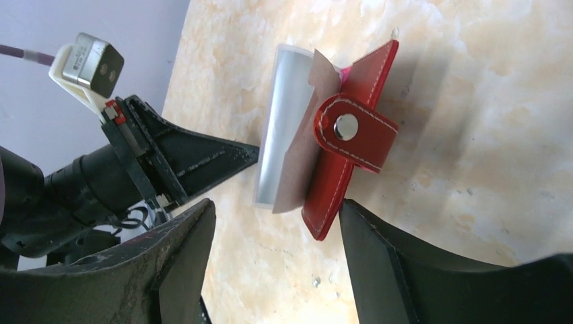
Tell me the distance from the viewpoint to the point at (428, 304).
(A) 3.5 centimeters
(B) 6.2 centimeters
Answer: (B) 6.2 centimeters
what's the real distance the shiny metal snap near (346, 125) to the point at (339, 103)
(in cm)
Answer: 1.0 centimeters.
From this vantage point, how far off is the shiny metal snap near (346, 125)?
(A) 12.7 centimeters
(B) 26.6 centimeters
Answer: (A) 12.7 centimeters
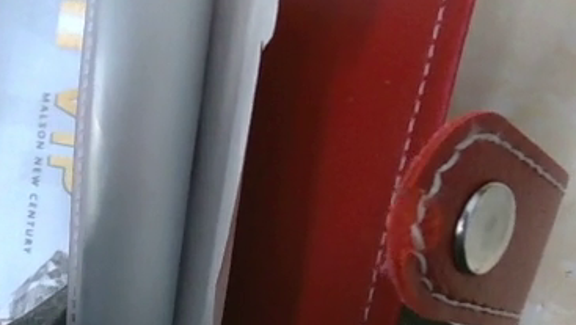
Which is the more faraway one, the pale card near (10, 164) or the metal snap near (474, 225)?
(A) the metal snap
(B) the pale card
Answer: (B) the pale card
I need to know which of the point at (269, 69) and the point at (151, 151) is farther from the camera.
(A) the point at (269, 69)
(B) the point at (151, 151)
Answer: (A) the point at (269, 69)
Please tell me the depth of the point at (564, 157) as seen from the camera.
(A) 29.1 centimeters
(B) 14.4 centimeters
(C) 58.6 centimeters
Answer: (B) 14.4 centimeters
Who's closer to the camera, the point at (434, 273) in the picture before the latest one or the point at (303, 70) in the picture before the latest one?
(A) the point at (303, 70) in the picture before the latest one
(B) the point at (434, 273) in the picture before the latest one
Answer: (B) the point at (434, 273) in the picture before the latest one
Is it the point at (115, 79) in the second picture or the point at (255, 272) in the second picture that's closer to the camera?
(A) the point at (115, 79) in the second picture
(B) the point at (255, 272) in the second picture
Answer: (A) the point at (115, 79) in the second picture
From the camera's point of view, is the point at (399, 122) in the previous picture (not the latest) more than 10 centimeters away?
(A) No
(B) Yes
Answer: (B) Yes
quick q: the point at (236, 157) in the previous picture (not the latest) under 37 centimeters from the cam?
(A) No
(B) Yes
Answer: (B) Yes
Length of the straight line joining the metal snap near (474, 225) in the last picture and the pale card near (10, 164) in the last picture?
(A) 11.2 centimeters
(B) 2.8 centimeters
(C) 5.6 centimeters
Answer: (A) 11.2 centimeters
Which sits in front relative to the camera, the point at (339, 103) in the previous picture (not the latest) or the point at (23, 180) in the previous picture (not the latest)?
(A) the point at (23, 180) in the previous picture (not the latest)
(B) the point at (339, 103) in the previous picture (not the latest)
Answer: (B) the point at (339, 103) in the previous picture (not the latest)
